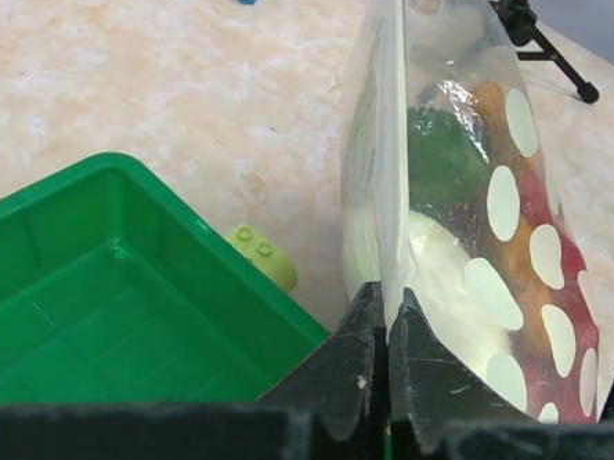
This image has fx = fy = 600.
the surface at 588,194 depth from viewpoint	0.487 meters
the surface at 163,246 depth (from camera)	0.344 meters
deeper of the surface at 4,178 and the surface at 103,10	the surface at 103,10
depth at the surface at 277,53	0.525 meters
